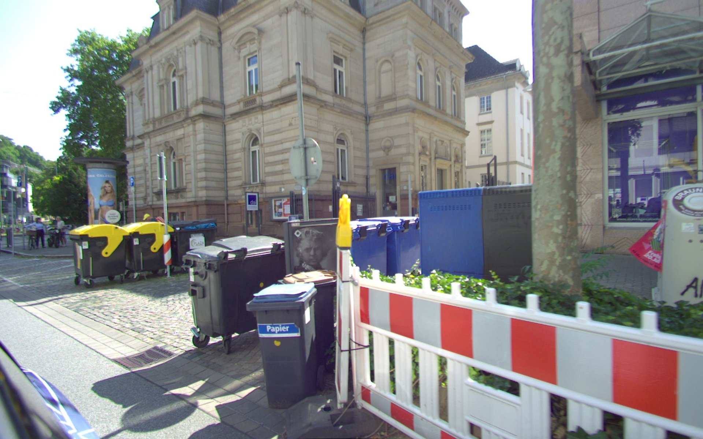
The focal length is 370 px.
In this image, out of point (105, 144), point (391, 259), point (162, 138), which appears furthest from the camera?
point (105, 144)

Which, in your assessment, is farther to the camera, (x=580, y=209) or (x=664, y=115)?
(x=664, y=115)

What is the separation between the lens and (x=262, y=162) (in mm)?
18903

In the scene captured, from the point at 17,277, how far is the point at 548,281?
549 inches

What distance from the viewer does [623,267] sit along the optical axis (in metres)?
7.09

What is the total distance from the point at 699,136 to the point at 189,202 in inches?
830

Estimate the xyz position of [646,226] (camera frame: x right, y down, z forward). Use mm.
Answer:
(7067, 184, 8593)

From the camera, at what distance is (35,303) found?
7343 millimetres

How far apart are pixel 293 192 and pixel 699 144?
1371 cm

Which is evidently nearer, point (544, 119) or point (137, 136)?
point (544, 119)

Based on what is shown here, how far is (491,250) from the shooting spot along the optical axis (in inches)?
202

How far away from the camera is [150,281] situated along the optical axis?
9490 mm

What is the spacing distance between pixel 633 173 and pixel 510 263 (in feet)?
22.0

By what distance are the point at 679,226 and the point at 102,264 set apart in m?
13.3

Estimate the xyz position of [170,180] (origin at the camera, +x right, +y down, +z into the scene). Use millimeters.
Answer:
(-10942, -2306, 22769)

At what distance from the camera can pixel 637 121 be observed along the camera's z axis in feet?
29.7

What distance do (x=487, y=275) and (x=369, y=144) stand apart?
16940mm

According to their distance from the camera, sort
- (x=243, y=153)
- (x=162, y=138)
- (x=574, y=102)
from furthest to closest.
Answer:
(x=162, y=138) → (x=243, y=153) → (x=574, y=102)

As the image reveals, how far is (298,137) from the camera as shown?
14.9 feet

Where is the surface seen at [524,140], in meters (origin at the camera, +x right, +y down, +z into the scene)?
(19.85, -8.44, 40.57)

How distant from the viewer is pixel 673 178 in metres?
8.65

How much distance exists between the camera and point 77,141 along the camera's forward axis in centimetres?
3631

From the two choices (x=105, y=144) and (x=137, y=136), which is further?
(x=105, y=144)
